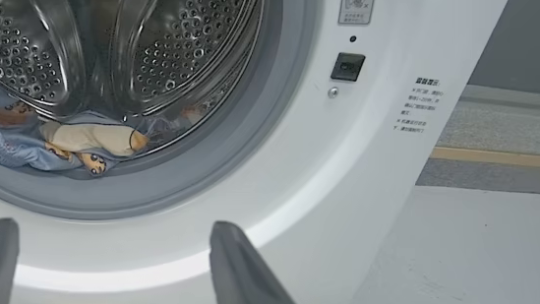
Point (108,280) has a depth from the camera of 45 cm.
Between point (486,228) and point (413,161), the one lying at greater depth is point (486,228).
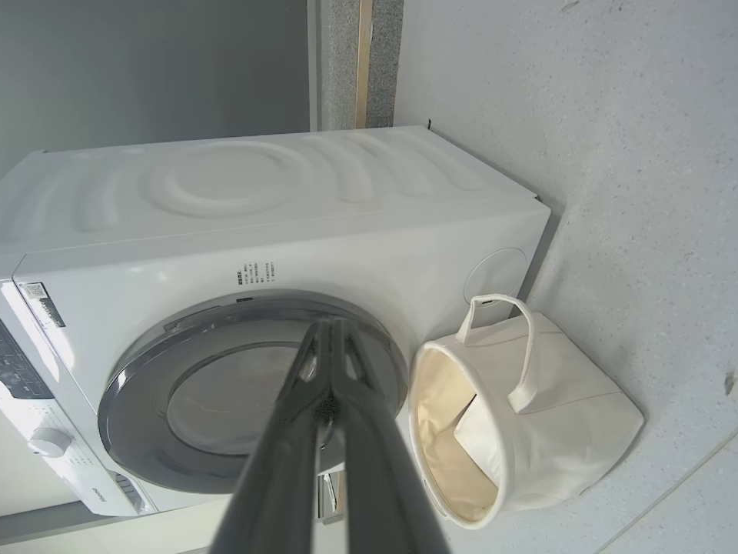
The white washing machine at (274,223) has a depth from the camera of 47 cm.
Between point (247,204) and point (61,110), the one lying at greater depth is point (61,110).
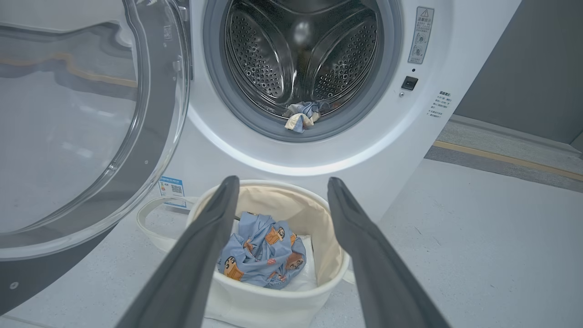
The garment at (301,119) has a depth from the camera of 45 cm.
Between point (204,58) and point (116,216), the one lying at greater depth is point (204,58).
